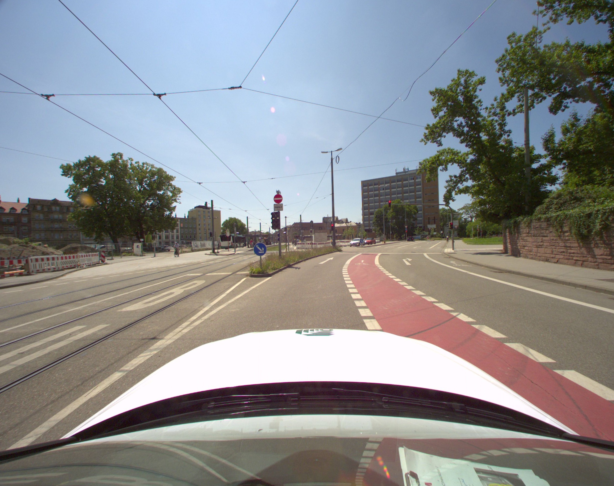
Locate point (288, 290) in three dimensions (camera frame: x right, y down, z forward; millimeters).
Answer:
(-721, 1494, 7183)

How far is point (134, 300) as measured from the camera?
6371 millimetres

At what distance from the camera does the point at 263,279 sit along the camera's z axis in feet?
30.7

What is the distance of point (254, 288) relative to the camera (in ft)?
24.8

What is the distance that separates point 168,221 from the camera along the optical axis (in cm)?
5484

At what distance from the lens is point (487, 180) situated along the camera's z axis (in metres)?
19.8

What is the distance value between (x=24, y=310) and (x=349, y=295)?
26.4 ft

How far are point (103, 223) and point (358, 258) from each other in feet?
171

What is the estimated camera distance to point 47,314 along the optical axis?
5147 millimetres

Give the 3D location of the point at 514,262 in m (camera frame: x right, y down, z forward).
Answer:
(11.27, 1.11, 12.74)

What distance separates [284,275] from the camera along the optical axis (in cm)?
1008

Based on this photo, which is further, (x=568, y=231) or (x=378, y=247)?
(x=378, y=247)

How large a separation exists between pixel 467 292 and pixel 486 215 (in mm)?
21124

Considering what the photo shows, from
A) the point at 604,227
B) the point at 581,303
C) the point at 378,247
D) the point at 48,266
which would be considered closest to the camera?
the point at 581,303

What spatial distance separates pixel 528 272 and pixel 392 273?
211 inches

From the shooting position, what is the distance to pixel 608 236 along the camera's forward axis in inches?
346

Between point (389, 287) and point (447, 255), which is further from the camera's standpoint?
point (447, 255)

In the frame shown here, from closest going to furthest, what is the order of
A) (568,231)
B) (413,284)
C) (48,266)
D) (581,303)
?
(581,303), (413,284), (568,231), (48,266)

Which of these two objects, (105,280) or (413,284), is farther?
(105,280)

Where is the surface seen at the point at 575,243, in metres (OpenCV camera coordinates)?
(11.74, 0.07, 10.19)

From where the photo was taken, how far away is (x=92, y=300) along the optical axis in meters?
6.40

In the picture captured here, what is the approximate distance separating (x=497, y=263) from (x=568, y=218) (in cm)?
342

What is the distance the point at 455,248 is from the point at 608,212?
2069 cm
